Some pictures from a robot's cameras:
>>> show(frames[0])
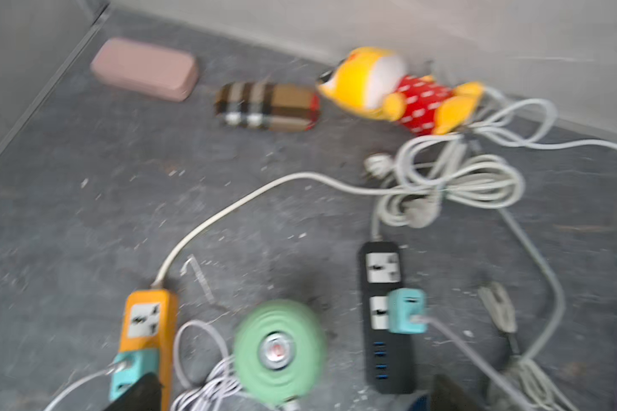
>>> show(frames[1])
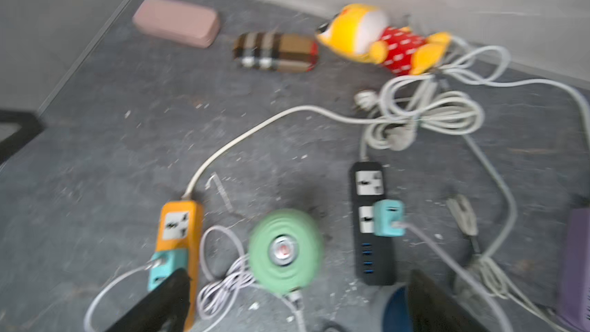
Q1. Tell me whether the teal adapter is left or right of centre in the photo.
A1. right

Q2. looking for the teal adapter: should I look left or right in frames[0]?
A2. right

